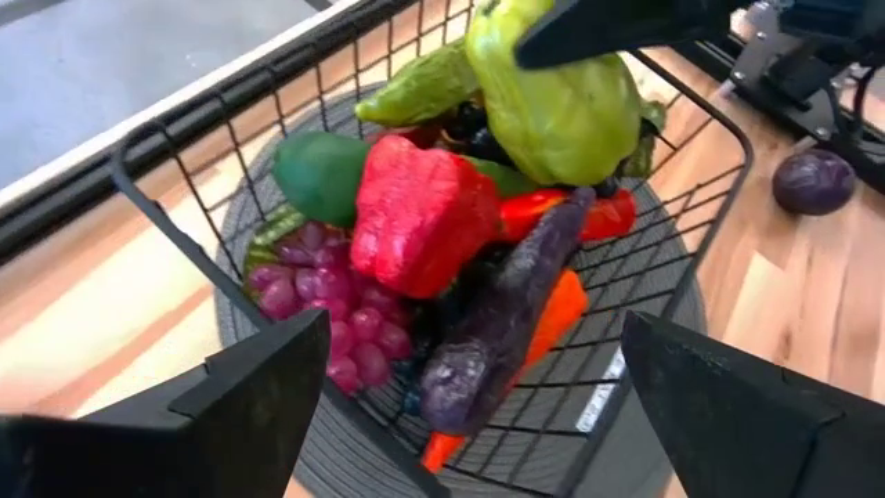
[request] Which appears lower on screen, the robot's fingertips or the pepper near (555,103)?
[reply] The robot's fingertips are lower in the image.
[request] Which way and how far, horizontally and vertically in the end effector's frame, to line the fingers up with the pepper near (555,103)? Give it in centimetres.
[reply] Aligning the claw with the pepper near (555,103) in the gripper's frame takes 5 centimetres right and 5 centimetres up.
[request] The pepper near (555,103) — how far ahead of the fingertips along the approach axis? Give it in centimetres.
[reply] Along the tool axis, the pepper near (555,103) sits beyond the tool tip by 15 centimetres.
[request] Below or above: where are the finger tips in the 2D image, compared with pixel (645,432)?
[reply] In the 2D image, the finger tips are above pixel (645,432).
